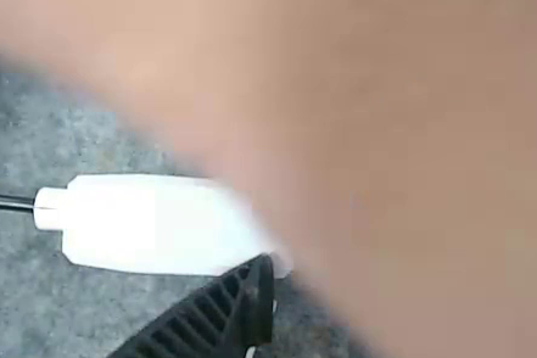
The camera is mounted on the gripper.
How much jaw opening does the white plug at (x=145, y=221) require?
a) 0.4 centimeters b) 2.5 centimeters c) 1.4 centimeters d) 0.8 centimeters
b)
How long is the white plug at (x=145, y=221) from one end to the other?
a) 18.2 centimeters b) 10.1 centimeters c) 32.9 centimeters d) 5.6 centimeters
d)
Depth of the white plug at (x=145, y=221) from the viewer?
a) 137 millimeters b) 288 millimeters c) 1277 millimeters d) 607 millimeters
a)
